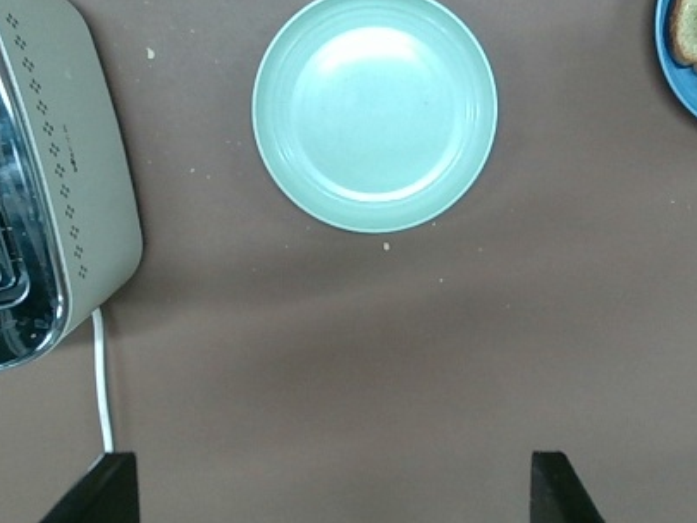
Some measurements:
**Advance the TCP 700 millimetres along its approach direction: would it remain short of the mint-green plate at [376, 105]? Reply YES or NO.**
NO

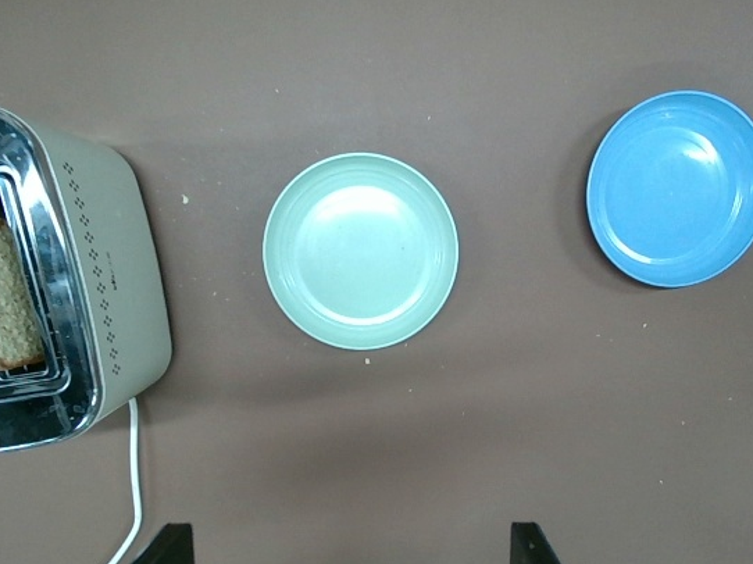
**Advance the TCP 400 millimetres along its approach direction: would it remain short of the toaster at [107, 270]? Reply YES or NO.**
NO

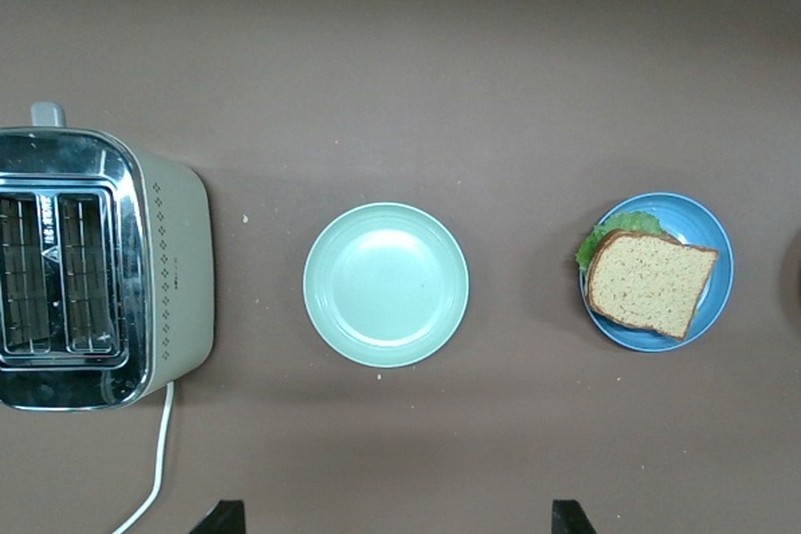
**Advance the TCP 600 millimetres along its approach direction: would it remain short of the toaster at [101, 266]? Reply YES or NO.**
NO

